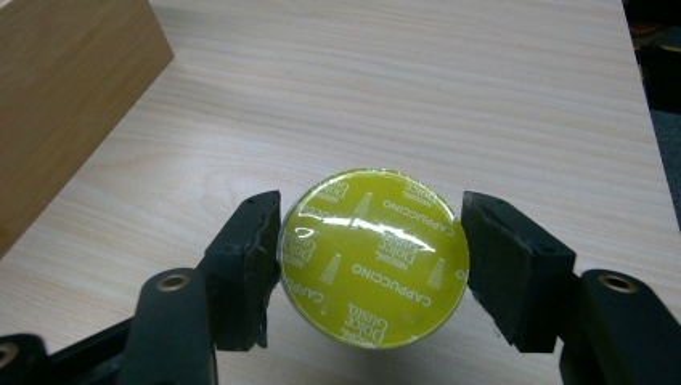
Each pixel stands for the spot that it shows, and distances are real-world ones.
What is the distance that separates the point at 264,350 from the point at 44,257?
0.370ft

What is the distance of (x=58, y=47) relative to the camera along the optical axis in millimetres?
162

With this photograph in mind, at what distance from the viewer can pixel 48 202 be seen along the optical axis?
0.569 ft

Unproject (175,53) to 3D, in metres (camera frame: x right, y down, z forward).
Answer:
(-0.113, -0.095, 0.239)

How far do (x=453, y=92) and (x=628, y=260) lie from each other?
4.87 inches

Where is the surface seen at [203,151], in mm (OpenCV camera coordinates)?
(-75, -22, 191)

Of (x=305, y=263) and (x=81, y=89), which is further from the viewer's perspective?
(x=81, y=89)

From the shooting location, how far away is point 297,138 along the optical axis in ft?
0.638

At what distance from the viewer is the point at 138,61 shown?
0.681ft

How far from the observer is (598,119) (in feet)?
0.650

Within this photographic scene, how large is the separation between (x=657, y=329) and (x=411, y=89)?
18.3 centimetres

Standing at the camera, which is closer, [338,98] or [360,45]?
[338,98]

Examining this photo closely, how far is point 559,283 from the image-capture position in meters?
0.067

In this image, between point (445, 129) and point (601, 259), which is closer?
point (601, 259)

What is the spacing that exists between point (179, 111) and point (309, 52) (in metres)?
0.093

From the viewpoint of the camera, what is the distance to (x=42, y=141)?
0.538 ft

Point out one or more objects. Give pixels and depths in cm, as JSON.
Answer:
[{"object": "capsule", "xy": [373, 259], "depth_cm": 8.3}, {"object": "worktop", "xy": [418, 97], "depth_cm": 21.1}]

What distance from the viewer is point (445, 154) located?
7.32 inches
